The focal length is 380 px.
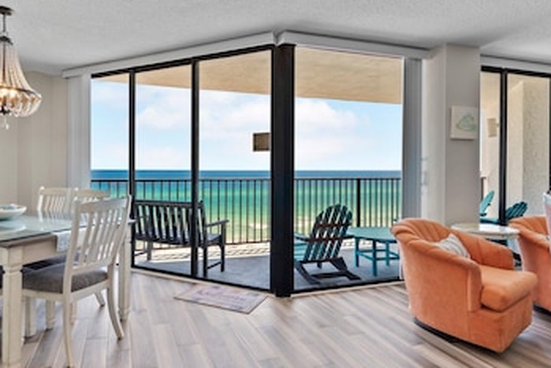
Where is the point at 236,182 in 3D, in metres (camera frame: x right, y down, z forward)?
(-0.62, -0.03, 5.54)

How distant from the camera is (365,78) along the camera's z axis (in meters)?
4.96

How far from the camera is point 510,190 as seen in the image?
16.8 ft

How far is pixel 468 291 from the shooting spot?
2.54 m

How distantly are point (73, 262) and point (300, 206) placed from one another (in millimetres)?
3553

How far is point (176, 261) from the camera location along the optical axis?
4601mm

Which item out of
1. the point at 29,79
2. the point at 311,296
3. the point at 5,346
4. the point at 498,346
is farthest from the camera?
the point at 29,79

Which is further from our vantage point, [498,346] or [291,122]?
[291,122]

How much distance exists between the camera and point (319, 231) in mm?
3967

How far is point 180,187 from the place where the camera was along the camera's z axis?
4.94 m

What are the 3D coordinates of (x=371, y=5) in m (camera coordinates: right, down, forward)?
(0.67, -1.30, 2.86)

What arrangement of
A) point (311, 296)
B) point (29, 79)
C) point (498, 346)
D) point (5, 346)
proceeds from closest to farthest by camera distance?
1. point (5, 346)
2. point (498, 346)
3. point (311, 296)
4. point (29, 79)

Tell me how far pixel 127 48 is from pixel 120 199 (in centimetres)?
200

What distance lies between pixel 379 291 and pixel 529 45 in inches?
109

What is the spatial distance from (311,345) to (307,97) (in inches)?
157

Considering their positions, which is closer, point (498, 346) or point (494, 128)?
point (498, 346)

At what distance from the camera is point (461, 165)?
3997 mm

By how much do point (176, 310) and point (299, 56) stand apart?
8.98ft

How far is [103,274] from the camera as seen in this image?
2480 millimetres

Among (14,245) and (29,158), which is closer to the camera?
(14,245)

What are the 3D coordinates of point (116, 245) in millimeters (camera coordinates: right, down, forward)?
(-1107, 420, 2522)

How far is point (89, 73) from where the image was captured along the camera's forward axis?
4265mm

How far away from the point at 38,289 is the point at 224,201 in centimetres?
339
